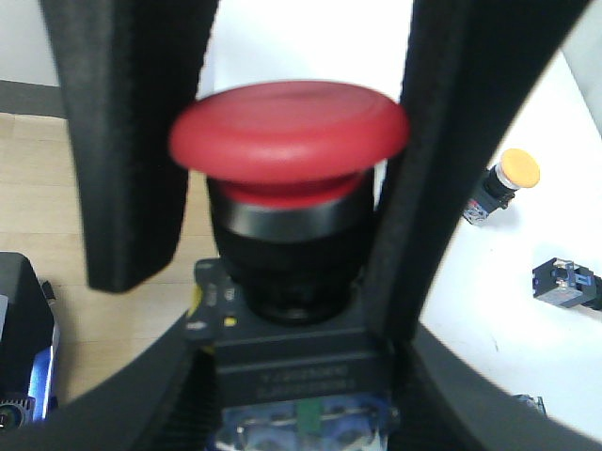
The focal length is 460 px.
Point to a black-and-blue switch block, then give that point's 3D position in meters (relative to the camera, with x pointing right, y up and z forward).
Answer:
(564, 283), at (0.236, -0.061, 0.414)

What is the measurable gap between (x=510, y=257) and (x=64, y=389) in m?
0.901

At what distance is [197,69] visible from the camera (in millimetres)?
71

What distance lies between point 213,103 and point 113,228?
24mm

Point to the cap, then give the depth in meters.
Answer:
(290,132), 0.063 meters

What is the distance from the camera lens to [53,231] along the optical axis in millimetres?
1072

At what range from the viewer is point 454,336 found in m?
0.392

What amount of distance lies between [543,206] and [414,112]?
495mm

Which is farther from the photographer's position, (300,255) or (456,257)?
(456,257)

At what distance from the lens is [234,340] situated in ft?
0.281

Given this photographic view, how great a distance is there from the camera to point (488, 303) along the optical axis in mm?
420

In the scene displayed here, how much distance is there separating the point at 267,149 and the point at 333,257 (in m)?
0.026

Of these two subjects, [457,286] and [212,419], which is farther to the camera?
[457,286]

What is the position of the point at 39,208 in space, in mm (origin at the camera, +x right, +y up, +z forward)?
(-600, 15, 1086)

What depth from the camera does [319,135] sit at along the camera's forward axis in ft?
0.206

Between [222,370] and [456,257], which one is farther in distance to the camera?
[456,257]

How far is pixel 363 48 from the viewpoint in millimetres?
506

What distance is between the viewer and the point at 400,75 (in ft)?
1.663

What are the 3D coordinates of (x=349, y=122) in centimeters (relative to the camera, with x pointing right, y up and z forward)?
(0.7, 1.3, 6.4)
